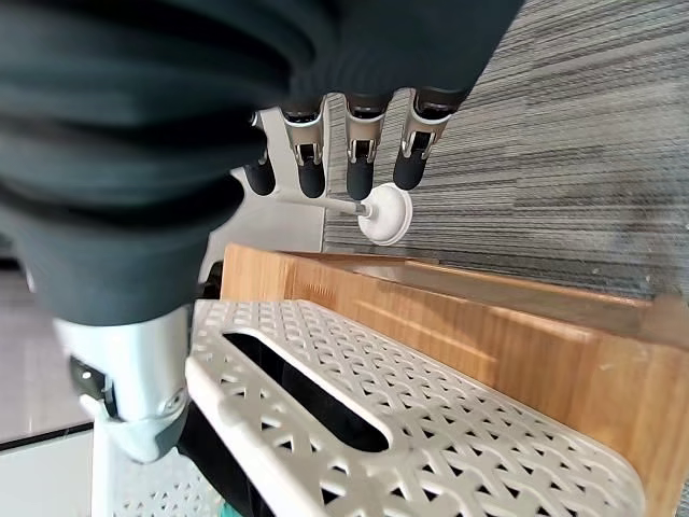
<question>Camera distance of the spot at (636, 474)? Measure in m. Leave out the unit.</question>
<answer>0.11</answer>
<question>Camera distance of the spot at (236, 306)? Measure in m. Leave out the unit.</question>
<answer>0.25</answer>
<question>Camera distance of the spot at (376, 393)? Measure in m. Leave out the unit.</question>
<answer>0.14</answer>
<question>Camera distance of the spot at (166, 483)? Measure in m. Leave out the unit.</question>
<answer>0.24</answer>
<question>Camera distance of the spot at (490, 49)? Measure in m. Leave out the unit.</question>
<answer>0.07</answer>
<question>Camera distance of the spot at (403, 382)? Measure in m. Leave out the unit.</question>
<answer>0.16</answer>
